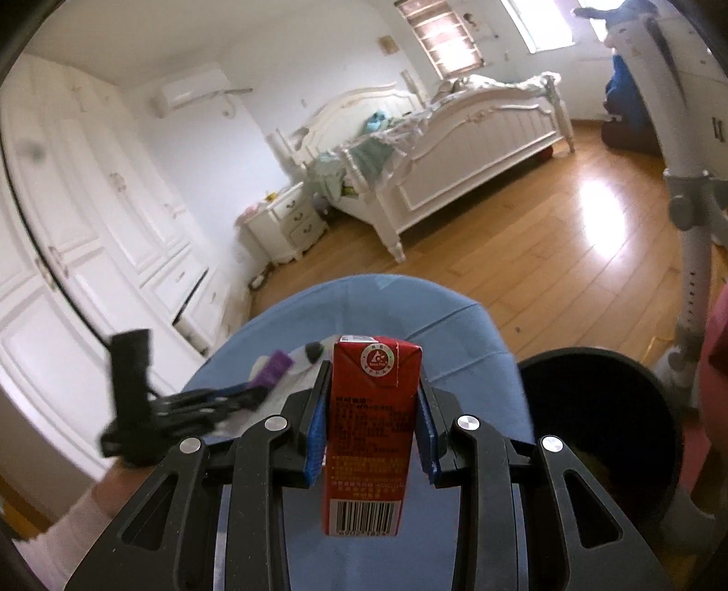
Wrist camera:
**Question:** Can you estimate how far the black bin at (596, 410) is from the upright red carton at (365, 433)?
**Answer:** about 0.38 m

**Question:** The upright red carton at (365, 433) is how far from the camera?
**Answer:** about 0.09 m

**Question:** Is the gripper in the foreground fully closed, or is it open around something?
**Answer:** Open around something

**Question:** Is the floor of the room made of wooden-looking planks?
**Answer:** Yes, it is

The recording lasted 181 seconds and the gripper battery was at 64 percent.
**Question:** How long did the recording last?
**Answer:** The recording lasted 181 seconds.

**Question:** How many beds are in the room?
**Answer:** One bed

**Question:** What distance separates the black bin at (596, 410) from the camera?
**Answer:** about 0.27 m

